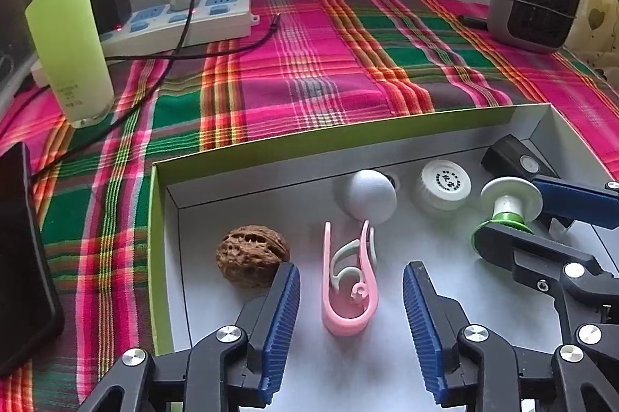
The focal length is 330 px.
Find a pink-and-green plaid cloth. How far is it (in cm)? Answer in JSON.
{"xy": [308, 72], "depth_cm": 24.0}
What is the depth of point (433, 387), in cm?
7.1
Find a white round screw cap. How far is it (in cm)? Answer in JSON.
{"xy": [445, 185], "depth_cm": 15.4}
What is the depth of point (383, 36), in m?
0.294
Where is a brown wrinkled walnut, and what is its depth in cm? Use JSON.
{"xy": [252, 256], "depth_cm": 11.7}
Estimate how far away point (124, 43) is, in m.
0.228
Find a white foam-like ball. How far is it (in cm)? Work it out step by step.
Position in the image: (365, 195)
Edge pixels: (346, 184), (395, 210)
Span in pixels = √((395 - 346)² + (210 - 184)²) = 55 px
Physical span ≈ 2.5 cm
Depth = focal length × physical span / span in pixels = 330 × 2.5 / 55 = 15.0 cm
